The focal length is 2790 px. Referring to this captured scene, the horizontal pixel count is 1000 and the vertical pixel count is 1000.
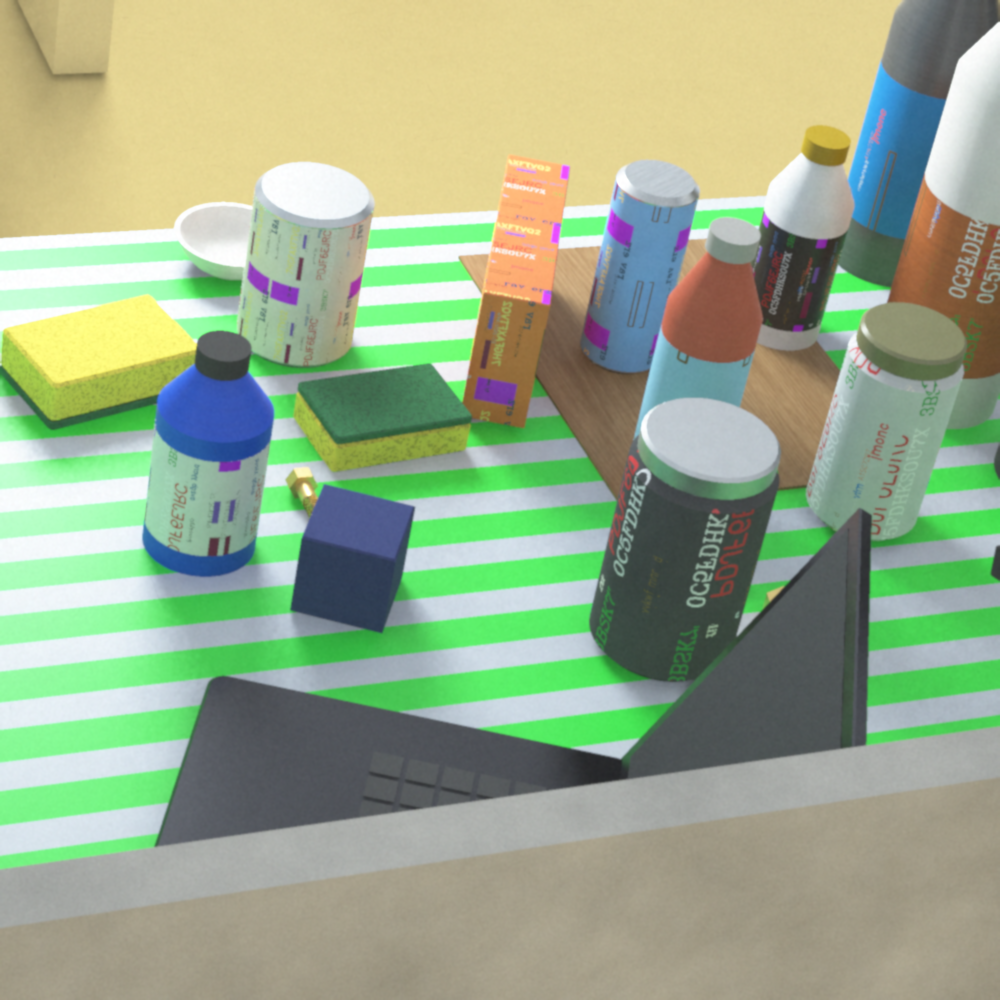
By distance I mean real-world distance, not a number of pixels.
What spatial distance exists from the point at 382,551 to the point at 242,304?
0.283 metres

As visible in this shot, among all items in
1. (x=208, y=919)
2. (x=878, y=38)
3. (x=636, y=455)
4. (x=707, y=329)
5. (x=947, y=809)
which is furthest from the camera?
(x=878, y=38)

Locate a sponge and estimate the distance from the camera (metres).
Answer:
[381,417], 1.676 metres

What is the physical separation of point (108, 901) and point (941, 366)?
39.44 inches

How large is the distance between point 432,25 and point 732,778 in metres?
2.864

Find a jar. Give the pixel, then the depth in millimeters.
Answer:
[887,418], 1641 millimeters

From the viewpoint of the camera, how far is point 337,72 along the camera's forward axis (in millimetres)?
3419

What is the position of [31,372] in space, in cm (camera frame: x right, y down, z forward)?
(-27.8, -7.6, 165.6)

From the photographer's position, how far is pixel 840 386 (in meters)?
1.663

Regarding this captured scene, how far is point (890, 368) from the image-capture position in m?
1.626

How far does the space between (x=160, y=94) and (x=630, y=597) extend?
1907 mm

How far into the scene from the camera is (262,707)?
1.473 m

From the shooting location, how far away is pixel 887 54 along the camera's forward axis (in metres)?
1.879

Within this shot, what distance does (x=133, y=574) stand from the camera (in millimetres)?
1562

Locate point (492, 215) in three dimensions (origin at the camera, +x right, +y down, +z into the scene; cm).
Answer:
(-0.5, -19.8, 194.0)

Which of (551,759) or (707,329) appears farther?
(707,329)

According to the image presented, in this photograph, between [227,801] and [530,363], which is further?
[530,363]

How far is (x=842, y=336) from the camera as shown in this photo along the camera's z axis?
1.890 meters

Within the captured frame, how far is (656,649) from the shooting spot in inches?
60.80
